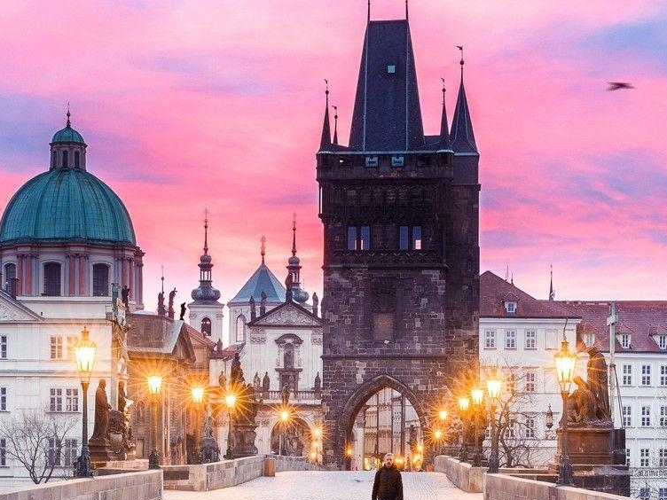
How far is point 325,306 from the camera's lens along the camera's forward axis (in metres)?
79.9

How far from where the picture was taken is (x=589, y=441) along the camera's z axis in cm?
3188

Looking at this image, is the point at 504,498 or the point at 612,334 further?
the point at 612,334

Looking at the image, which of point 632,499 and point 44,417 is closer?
point 632,499

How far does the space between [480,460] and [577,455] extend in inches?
368

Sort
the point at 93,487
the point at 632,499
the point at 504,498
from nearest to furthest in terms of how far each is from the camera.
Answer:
1. the point at 632,499
2. the point at 93,487
3. the point at 504,498

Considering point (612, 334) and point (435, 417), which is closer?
point (612, 334)

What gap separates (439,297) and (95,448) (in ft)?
156

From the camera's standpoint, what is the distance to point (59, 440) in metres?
77.6

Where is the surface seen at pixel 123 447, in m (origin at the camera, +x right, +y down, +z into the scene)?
(-5.26, 4.95, 37.64)

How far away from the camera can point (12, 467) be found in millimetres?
78627

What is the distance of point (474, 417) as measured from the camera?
44.5m

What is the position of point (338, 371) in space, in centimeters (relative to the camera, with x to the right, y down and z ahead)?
(26, 640, 7883)

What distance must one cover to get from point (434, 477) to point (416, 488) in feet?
38.5

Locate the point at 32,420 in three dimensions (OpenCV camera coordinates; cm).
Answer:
(-1565, 887, 7805)

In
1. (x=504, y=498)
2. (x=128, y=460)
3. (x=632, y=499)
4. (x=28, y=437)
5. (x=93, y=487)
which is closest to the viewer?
(x=632, y=499)

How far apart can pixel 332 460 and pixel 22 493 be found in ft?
195

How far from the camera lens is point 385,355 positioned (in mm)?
79284

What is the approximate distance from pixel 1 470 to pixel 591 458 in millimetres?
52322

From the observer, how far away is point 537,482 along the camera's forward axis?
79.8ft

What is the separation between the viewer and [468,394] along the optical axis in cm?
6024

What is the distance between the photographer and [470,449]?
180ft

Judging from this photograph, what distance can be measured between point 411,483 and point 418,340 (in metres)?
33.0
